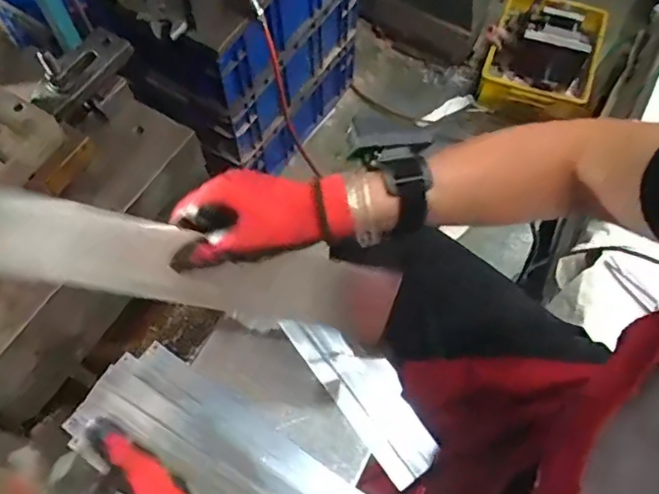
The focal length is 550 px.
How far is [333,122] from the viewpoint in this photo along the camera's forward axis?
4.677 feet

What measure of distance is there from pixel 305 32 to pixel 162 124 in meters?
0.66

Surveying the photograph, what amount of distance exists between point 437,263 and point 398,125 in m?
0.96

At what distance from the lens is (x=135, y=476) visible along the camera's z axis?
310 mm

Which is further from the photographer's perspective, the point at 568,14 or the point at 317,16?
the point at 568,14

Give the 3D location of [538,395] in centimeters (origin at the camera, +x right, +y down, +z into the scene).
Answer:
(18.8, 13.4, 49.6)

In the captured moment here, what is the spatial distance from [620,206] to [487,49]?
3.872ft

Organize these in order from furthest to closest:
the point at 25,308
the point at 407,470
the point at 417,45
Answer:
the point at 417,45 > the point at 407,470 > the point at 25,308

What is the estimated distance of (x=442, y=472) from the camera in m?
0.56

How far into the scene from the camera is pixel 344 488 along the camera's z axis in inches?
22.28

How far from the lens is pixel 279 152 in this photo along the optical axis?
1267 millimetres

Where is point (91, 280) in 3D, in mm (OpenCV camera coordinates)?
(-182, 25, 416)

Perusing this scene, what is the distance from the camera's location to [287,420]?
1.971 feet

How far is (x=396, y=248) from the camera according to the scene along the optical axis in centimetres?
49.5

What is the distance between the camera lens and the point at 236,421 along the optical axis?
1.924ft

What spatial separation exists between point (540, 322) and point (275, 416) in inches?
11.64

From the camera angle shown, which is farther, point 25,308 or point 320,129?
point 320,129

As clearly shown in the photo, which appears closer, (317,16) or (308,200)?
(308,200)

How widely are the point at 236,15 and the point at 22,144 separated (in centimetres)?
47.8

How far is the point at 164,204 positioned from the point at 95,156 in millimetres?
82

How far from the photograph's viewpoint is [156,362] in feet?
1.99

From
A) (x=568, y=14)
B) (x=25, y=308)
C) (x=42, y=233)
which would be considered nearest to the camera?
(x=42, y=233)

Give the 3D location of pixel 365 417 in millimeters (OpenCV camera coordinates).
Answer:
(39, 188, 604)
